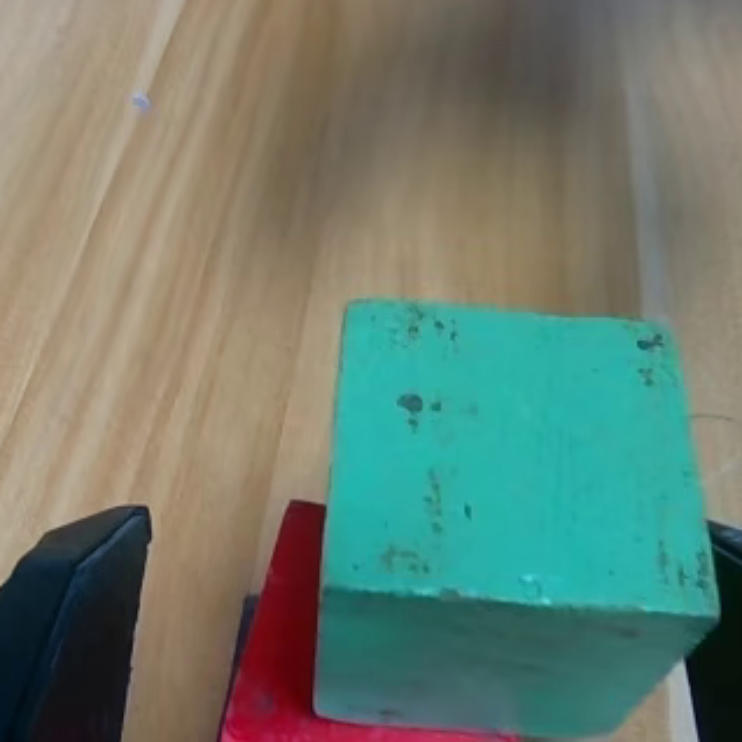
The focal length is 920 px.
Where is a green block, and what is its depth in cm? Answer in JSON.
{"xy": [521, 575], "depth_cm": 9.5}
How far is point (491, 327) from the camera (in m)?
0.113
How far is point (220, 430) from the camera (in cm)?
20.0
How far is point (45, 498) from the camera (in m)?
0.188
